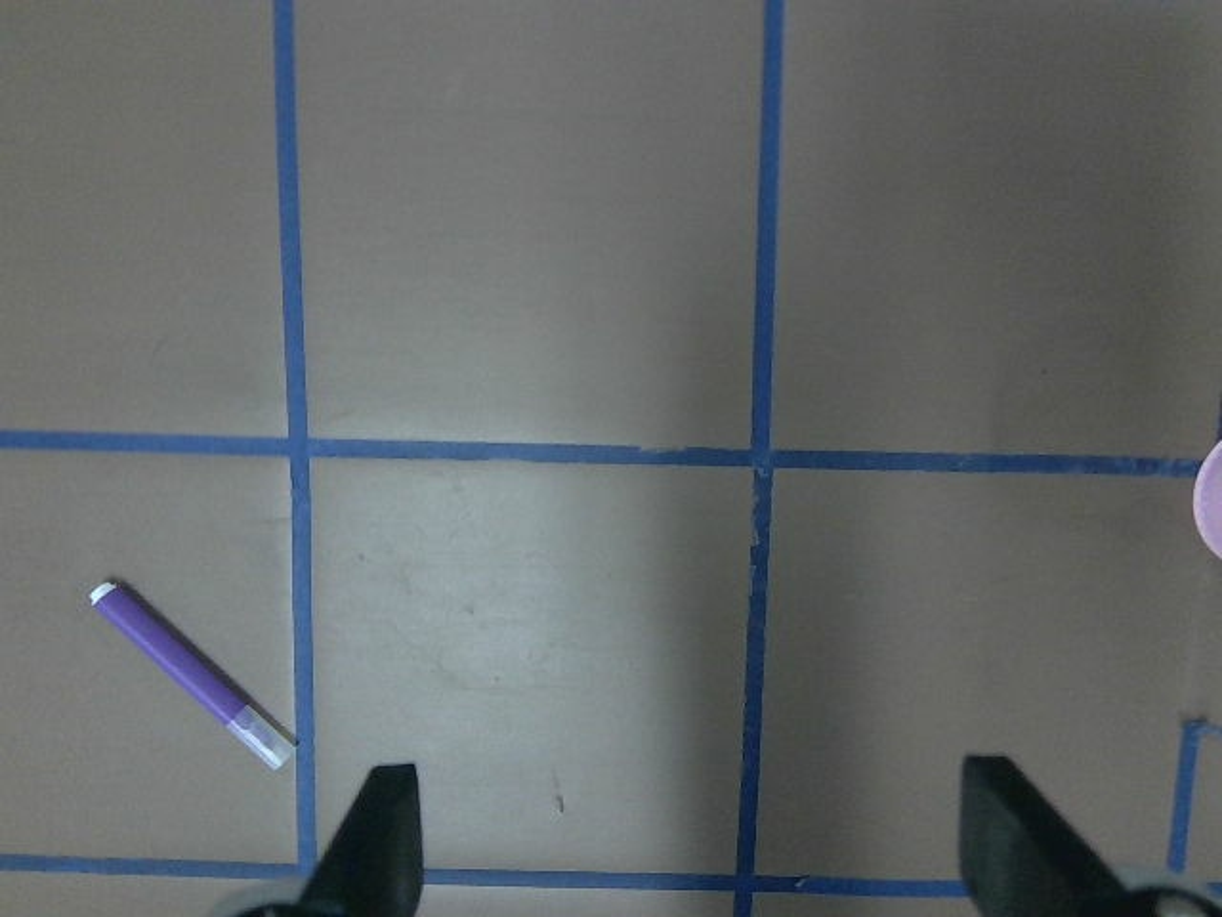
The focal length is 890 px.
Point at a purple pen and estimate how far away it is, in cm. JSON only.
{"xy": [111, 600], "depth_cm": 46.4}
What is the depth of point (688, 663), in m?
0.477
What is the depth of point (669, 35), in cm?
43.5
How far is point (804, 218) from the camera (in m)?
0.446
